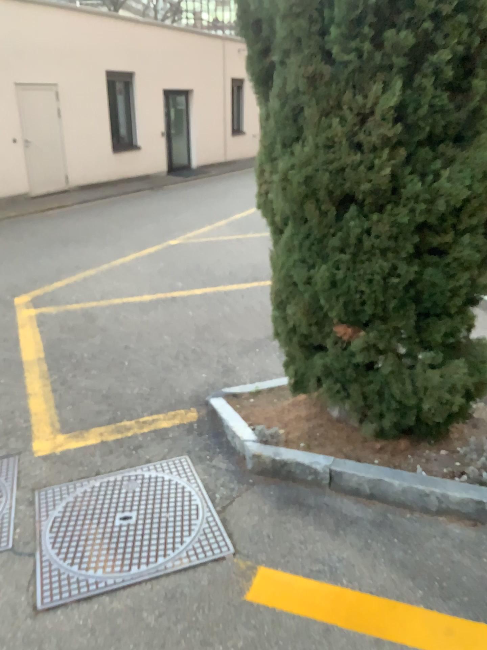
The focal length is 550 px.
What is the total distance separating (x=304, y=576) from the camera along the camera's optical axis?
1836 mm

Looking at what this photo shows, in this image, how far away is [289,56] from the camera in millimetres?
1808

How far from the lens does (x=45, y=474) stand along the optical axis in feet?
8.02

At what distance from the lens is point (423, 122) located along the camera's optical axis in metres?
1.86

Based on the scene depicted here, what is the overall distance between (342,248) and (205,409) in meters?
1.36

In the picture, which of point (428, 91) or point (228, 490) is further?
point (228, 490)

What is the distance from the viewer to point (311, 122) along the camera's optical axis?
1.85 meters

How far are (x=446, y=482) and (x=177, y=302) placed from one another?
3075 millimetres

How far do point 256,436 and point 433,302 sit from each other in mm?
985

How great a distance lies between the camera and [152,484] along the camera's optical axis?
2354 millimetres

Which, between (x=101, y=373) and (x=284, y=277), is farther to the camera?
(x=101, y=373)

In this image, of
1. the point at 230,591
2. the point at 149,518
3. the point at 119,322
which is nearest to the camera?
the point at 230,591

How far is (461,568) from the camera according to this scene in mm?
1846

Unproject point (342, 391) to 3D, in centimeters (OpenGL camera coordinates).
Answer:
(42, -31, -230)

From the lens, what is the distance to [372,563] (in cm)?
188

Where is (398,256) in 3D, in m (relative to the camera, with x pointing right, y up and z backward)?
(0.55, 0.22, -1.94)

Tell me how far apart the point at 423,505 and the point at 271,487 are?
23.8 inches

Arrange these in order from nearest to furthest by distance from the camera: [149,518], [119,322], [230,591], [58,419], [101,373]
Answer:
[230,591]
[149,518]
[58,419]
[101,373]
[119,322]

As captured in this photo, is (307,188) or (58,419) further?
(58,419)

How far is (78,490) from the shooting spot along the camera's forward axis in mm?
2334

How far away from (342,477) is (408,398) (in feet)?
1.38

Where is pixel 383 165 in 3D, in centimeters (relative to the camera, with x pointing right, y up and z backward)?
(47, 52, -184)

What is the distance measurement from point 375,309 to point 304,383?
19.9 inches
